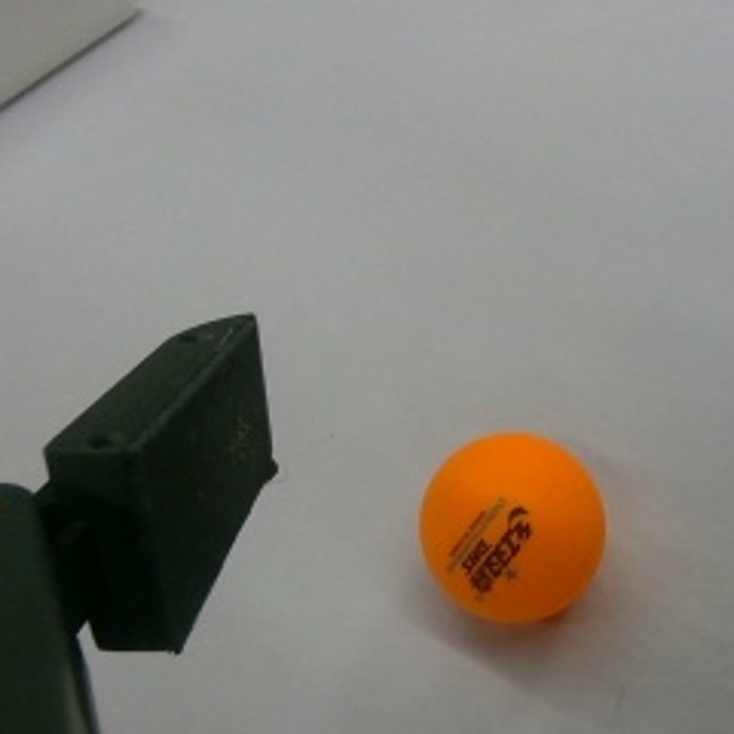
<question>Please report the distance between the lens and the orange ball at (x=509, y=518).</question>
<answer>The camera is 0.130m from the orange ball at (x=509, y=518).</answer>
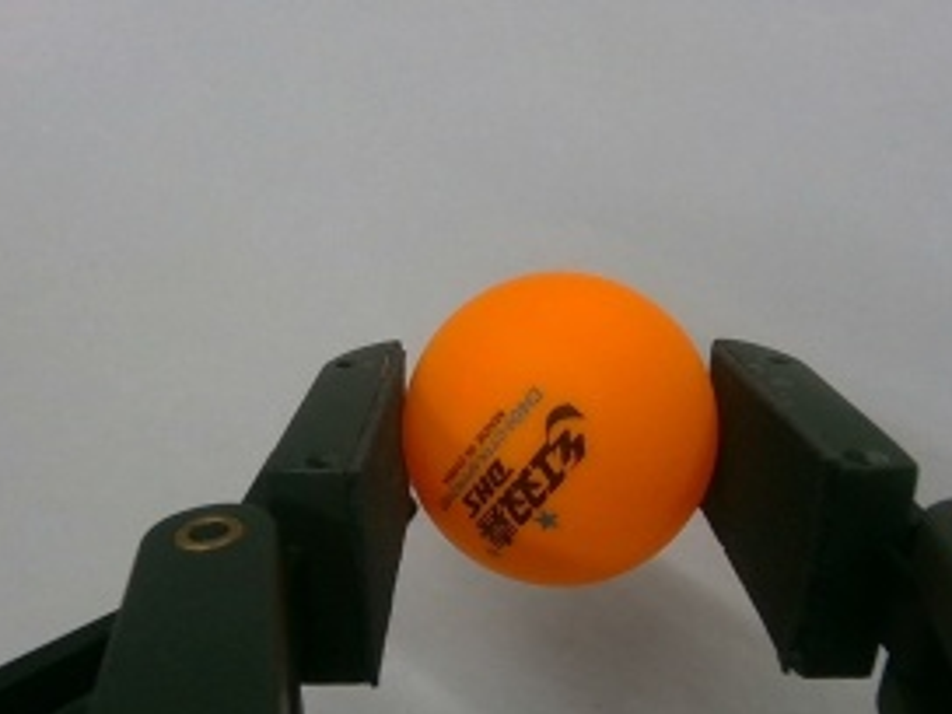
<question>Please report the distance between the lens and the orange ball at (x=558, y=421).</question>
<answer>The camera is 0.087m from the orange ball at (x=558, y=421).</answer>
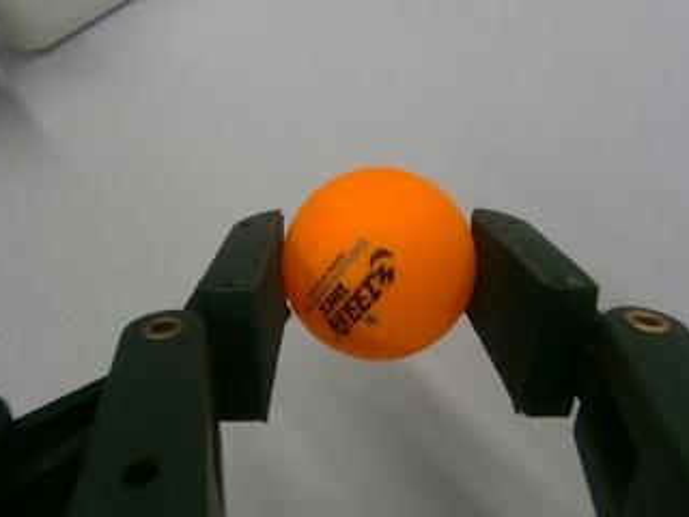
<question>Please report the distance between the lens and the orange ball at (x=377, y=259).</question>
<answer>The camera is 0.087m from the orange ball at (x=377, y=259).</answer>
